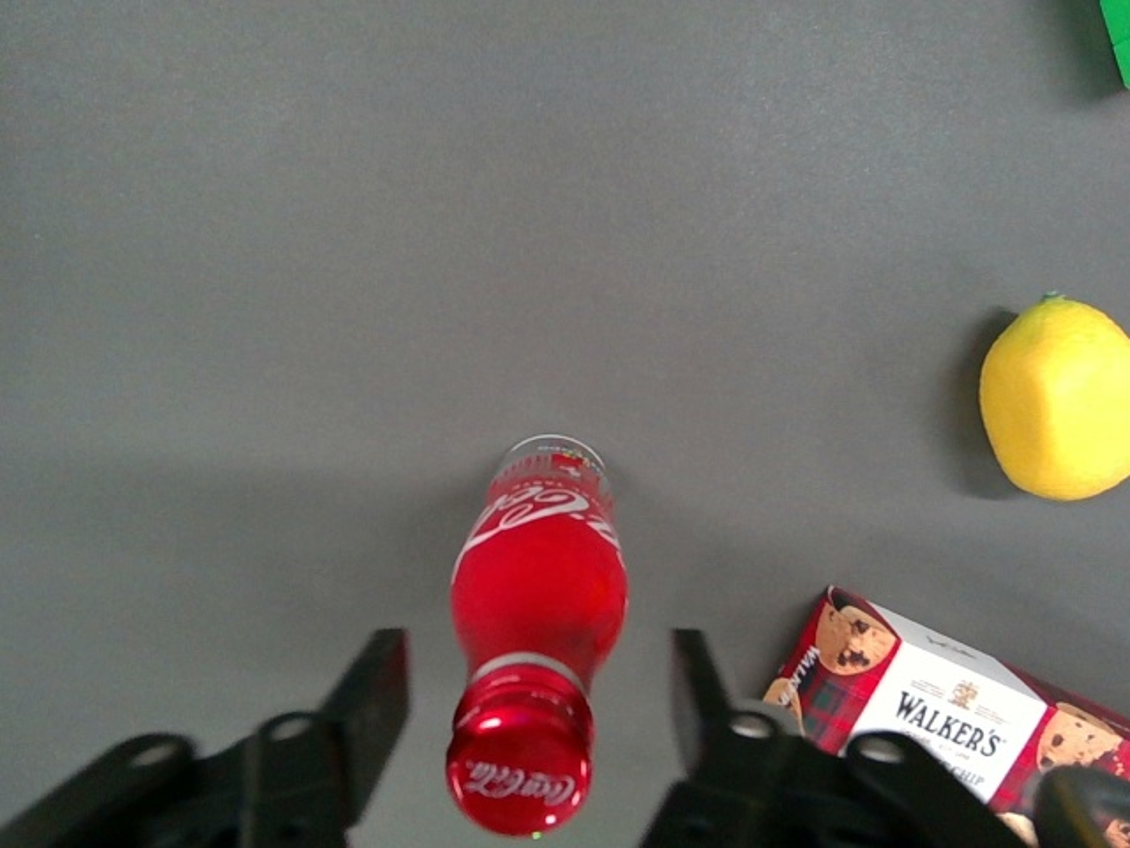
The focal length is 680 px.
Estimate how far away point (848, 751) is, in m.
0.097
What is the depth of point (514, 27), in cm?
27.1
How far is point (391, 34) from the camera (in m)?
0.270
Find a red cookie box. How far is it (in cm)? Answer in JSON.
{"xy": [866, 670], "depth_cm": 28.9}
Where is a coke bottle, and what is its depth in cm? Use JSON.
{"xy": [539, 582], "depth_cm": 18.1}
